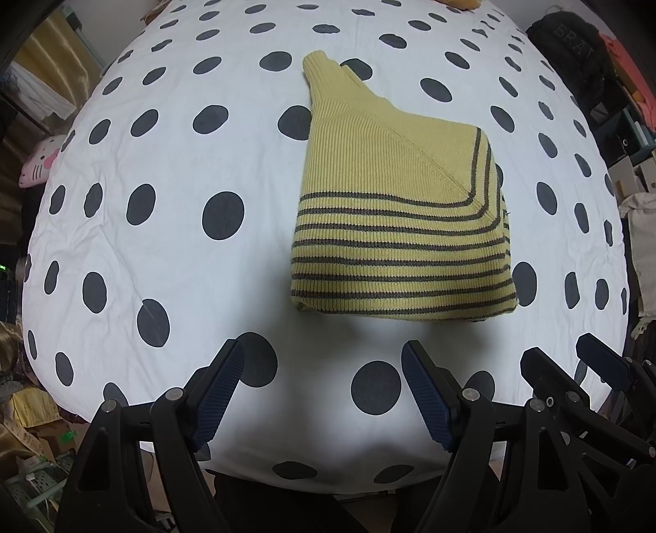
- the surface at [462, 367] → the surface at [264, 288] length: 26.0 cm
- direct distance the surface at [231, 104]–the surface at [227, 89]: 4.5 cm
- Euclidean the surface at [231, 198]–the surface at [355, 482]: 40.0 cm
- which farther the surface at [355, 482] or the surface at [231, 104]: The surface at [231, 104]
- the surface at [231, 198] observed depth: 27.9 cm
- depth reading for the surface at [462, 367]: 26.8 cm
